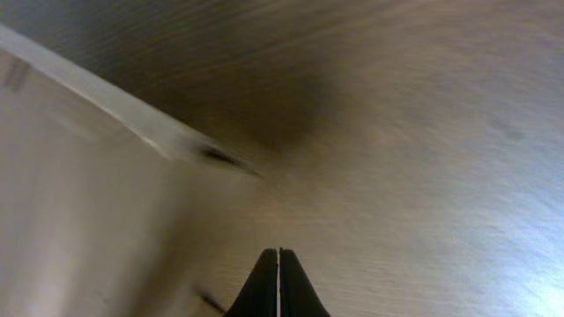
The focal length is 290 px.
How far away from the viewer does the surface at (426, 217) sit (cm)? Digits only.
11.6
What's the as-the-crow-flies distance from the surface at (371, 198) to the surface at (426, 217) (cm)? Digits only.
2.3
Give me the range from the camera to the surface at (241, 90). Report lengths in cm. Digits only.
13.8
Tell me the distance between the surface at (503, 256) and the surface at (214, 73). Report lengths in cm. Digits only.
14.6
